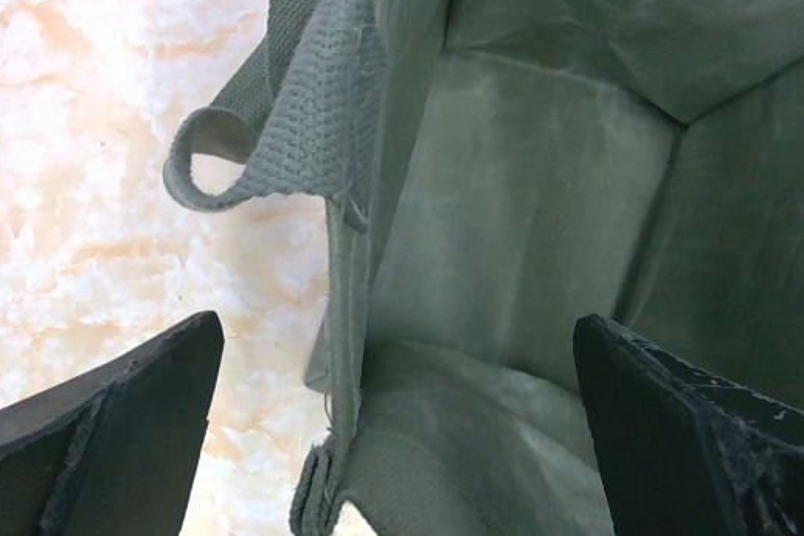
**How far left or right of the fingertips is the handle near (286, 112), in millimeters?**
left by 17

